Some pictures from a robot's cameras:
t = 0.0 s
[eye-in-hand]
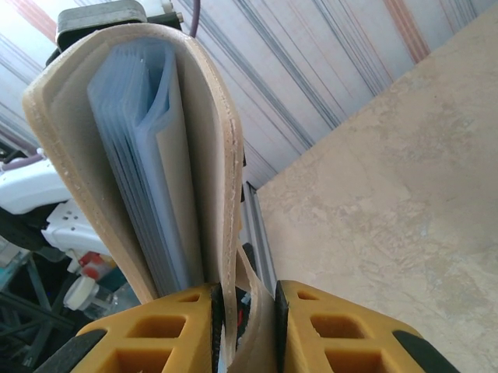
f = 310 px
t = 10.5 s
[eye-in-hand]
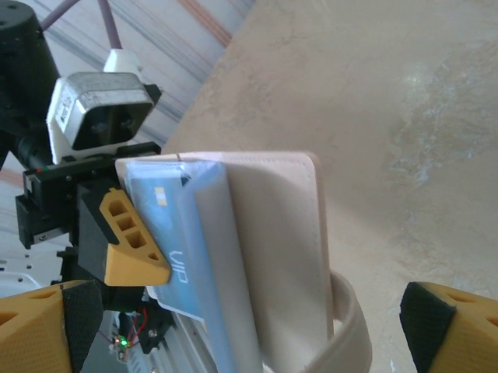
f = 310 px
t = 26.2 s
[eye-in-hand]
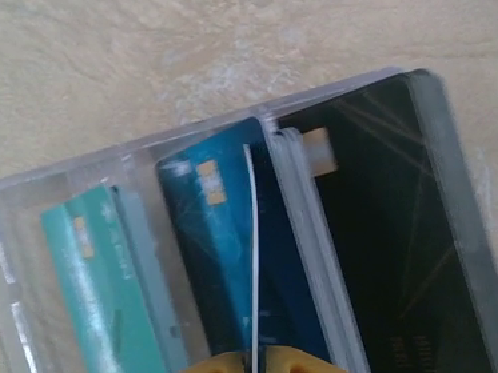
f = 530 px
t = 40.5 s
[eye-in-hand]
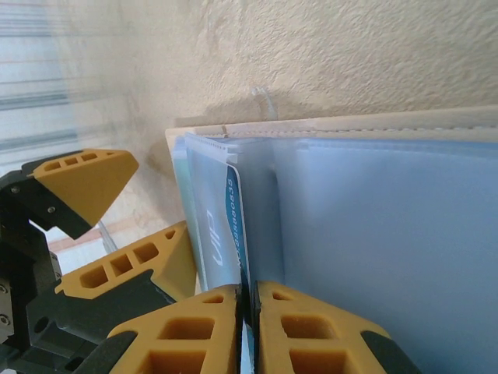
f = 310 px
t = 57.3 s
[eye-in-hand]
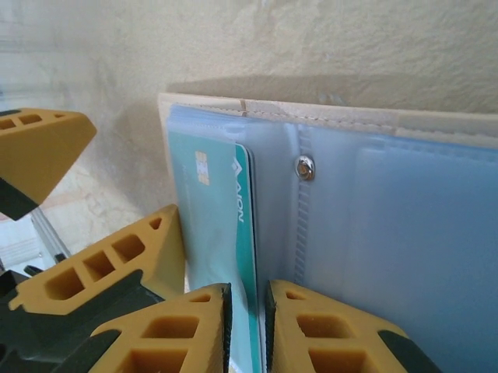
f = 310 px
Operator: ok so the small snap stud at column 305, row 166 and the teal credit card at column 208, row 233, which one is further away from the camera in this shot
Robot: teal credit card
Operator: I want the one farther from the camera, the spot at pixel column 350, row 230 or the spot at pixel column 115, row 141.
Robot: spot at pixel column 115, row 141
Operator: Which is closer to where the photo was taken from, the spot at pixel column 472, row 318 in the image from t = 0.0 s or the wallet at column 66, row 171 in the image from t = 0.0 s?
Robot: wallet at column 66, row 171 in the image from t = 0.0 s
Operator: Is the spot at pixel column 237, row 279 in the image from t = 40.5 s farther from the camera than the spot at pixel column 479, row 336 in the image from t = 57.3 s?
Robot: yep
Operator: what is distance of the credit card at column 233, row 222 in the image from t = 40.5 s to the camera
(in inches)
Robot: 3.7
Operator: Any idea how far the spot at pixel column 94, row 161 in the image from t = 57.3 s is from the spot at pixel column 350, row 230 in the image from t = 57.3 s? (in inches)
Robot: 8.3
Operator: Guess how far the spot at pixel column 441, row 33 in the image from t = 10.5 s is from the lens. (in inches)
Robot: 13.7
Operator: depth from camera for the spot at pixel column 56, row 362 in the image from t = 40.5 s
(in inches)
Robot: 4.9
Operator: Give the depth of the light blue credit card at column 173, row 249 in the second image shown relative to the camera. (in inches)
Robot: 7.1
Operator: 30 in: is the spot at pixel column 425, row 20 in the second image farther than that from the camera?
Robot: nope
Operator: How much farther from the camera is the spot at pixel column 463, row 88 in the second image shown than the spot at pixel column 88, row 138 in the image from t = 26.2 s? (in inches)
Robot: 5.5
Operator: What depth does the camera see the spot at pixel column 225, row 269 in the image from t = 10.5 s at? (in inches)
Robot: 4.9
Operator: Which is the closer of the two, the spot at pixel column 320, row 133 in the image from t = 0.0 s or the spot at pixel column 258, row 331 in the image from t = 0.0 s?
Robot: spot at pixel column 258, row 331 in the image from t = 0.0 s
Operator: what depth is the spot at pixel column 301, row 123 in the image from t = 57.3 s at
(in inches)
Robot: 3.2
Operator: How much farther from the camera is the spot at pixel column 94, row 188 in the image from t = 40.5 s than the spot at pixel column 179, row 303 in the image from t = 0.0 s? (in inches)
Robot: 5.8
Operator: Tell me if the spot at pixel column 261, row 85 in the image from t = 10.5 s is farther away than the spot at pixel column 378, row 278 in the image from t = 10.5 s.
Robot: yep
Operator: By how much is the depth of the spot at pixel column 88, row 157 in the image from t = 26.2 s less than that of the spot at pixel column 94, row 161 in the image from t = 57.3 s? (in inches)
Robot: 2.4
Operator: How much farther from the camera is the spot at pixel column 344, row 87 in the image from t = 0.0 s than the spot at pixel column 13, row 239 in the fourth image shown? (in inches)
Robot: 19.8
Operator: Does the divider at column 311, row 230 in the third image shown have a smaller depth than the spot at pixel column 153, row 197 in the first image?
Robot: nope
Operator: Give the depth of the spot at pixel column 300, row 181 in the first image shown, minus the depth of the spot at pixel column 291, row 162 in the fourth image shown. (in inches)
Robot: 20.8
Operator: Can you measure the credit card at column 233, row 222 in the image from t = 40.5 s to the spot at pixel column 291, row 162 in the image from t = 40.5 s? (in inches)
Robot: 1.0
